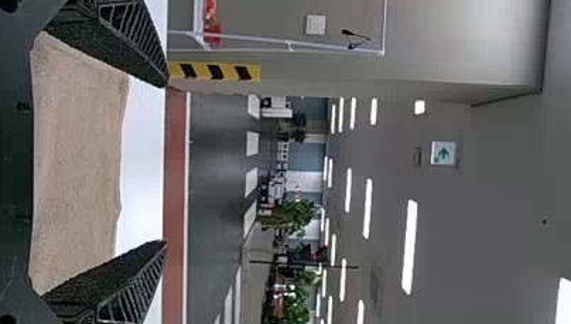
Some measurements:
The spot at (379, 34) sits 78.7 in from the camera.
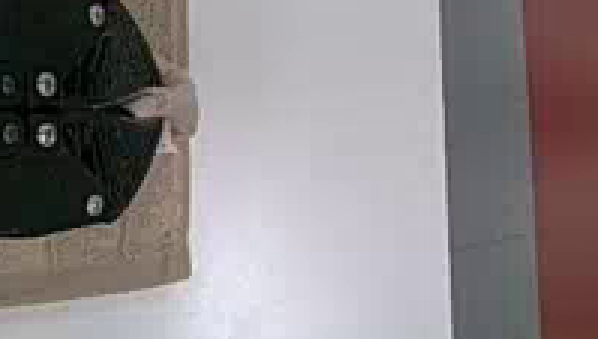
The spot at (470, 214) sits 71.5 in from the camera.
